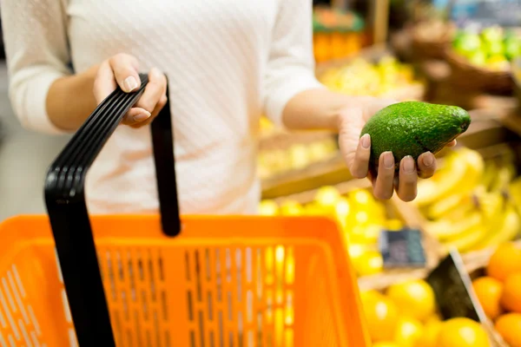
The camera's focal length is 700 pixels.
What's the distance to the orange fruit at (413,298) from the camera position? [inches] Just the number.
44.3
What's the distance to the yellow banana at (454,227) from the camera position? [inches] Just the number.
56.8
What's the distance to the price tag at (455,290) from the camera position? [inches] Just the number.
41.6
What's the distance to the citrus fruit at (379,316) from the camera position? [inches] Just the number.
41.7
What's the distance to the avocado at (413,129) from the camera position? [inches] Just the number.
30.0
What's the distance to pixel (334,197) from the camera position? [inches] Just the number.
61.4
camera to pixel (122,252) distance pls
[inches] Just the number.
35.6
How far into the scene is pixel (502,103), counting from the camera? [inches] Just the number.
59.0
